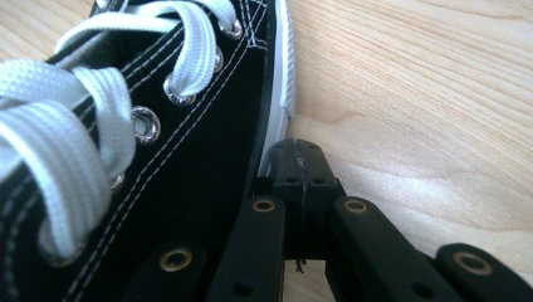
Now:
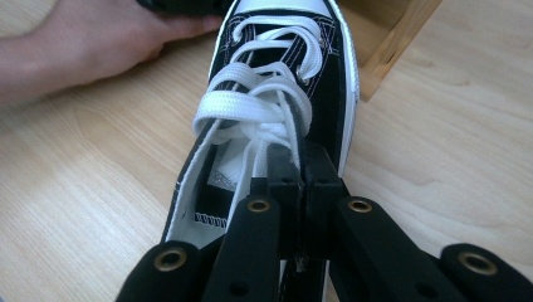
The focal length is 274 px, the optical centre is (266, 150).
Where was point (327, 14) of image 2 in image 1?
out of view
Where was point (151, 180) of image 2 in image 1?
out of view
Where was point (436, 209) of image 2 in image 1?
[357, 158]
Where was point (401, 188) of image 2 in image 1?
[303, 131]
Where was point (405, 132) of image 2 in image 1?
[311, 49]
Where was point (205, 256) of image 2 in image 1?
on the gripper
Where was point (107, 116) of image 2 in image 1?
out of view
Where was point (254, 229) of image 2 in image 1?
on the gripper
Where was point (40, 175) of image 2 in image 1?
out of view
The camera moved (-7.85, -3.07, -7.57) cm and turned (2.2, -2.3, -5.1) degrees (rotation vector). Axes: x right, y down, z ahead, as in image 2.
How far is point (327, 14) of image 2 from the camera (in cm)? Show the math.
Same point in image 1: out of view, so can't triangulate
Depth: about 13.6 cm
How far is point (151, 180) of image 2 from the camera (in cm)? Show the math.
Same point in image 1: out of view, so can't triangulate
Depth: about 21.6 cm
